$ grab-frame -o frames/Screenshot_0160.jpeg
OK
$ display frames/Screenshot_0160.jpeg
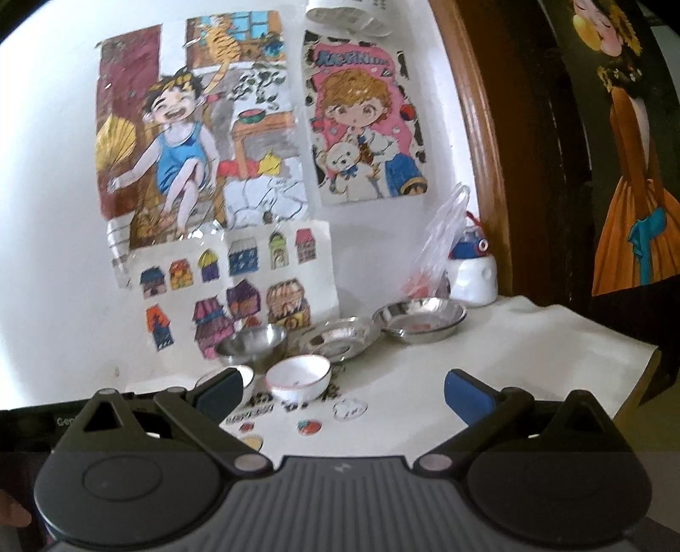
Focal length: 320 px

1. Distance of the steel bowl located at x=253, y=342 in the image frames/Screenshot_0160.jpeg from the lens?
53.2cm
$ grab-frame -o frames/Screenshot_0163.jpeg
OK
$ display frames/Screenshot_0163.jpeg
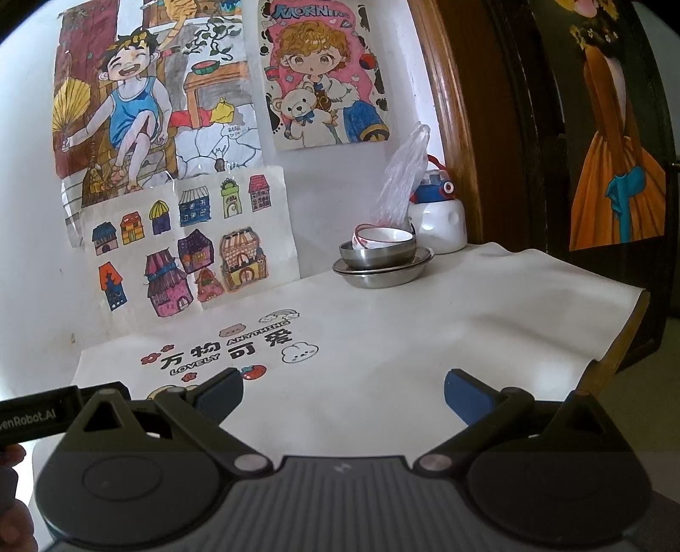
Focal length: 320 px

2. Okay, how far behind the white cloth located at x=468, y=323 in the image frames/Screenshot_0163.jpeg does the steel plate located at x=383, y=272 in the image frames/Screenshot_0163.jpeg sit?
12.4cm
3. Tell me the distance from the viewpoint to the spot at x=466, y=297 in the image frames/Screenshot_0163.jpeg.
39.3cm
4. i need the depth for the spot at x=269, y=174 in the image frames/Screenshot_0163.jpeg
52.8cm
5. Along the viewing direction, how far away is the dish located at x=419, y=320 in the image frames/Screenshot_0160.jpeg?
56.6cm
